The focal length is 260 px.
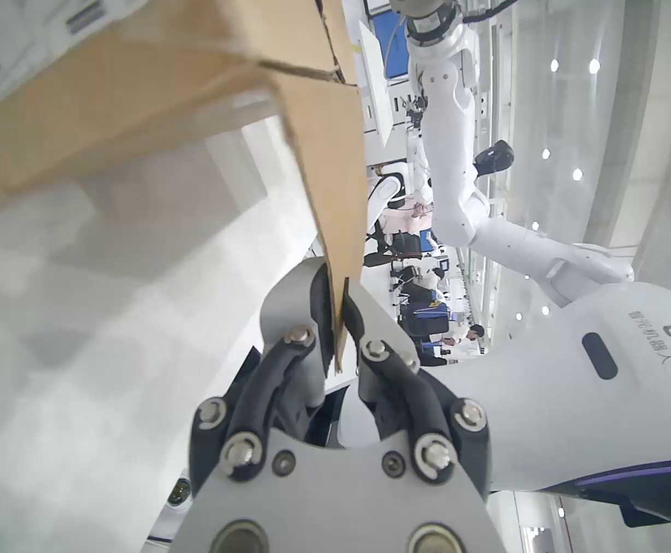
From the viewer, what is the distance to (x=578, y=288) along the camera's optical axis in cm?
43.8

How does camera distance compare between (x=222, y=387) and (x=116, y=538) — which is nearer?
(x=116, y=538)

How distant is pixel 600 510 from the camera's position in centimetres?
350.2

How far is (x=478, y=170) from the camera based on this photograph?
180.5cm

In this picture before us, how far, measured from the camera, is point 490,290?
21.378ft

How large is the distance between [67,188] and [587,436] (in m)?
0.55

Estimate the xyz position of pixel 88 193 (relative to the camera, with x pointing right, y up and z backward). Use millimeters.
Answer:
(-177, 59, -179)

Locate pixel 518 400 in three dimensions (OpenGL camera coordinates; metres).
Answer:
(0.259, -0.177, -0.353)

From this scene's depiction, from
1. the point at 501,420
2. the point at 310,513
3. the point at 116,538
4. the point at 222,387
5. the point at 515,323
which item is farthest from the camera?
the point at 515,323

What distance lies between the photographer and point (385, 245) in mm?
2872

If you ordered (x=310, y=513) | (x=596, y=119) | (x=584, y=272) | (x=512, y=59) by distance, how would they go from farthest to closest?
(x=512, y=59) > (x=596, y=119) > (x=584, y=272) > (x=310, y=513)

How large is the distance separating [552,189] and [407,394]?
24.313ft

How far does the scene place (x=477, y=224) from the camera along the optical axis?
1.730 ft

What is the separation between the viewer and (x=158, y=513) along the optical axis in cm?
19.9

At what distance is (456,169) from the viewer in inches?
18.03

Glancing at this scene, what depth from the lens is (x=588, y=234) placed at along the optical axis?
15.509ft

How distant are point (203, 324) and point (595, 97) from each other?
637.8cm

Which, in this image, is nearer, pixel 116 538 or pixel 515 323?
pixel 116 538

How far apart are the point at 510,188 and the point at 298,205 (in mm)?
7172

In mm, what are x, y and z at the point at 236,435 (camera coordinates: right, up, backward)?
(-23, -38, -60)

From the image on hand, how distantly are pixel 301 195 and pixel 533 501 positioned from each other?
291.84 inches

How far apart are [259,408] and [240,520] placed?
0.02m

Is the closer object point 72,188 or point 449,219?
point 72,188
